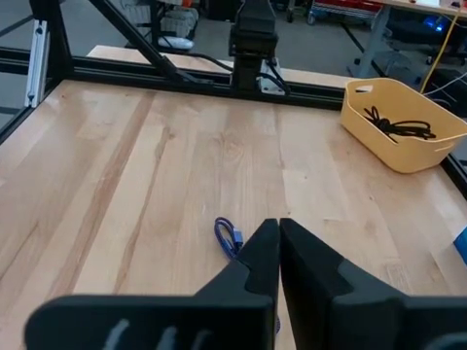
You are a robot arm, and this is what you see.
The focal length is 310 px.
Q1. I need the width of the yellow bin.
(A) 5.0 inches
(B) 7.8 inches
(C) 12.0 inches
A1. B

